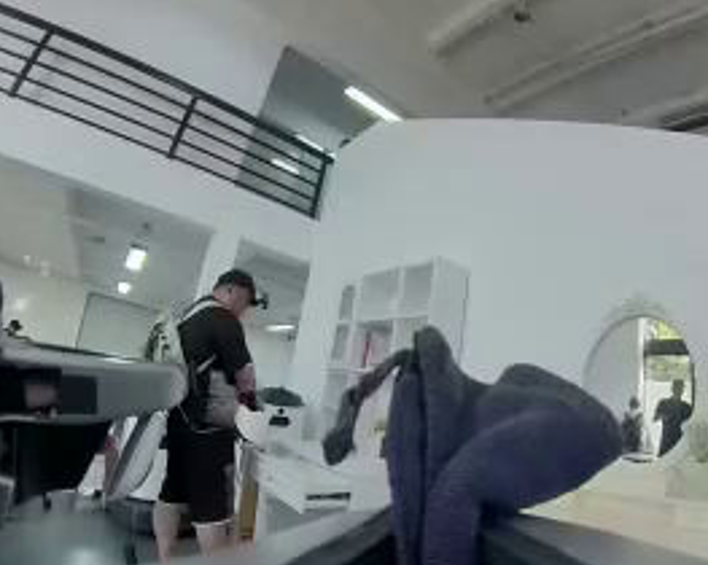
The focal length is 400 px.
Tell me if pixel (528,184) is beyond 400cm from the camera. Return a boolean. false
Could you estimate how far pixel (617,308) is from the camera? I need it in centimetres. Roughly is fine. It's 145cm away.
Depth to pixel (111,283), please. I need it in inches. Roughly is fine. Looks like 235in.
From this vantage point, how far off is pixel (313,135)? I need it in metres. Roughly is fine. Maybe 5.01m.
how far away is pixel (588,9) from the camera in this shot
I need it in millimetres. The depth is 4067mm.
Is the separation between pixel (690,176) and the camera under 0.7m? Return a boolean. false
